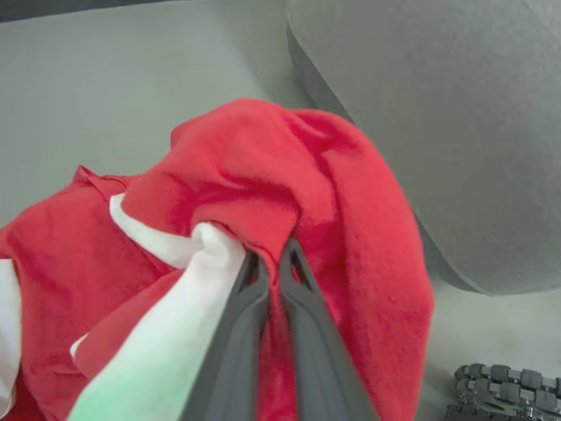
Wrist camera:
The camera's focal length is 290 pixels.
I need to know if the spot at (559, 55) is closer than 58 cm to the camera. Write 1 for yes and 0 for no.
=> 1
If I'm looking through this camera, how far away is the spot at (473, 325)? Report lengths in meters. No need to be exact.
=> 0.51 m
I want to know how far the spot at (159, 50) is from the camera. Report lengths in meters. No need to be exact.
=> 0.53 m
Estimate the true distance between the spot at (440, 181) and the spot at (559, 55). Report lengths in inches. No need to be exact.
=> 6 in
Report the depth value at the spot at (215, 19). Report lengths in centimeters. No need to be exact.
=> 62 cm
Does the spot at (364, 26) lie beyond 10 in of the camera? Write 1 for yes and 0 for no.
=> 1
